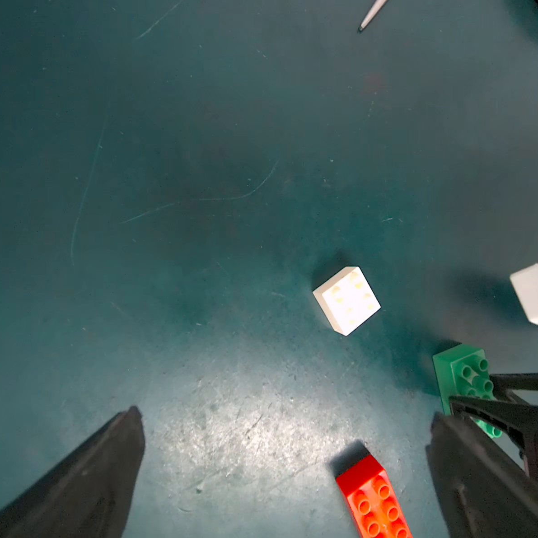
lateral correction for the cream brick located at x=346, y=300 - Right
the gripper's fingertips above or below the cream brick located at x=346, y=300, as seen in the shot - Below
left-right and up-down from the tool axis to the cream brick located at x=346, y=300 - Right 3.8cm and down 2.1cm
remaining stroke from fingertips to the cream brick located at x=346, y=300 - 10.4cm
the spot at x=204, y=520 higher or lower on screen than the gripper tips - Lower
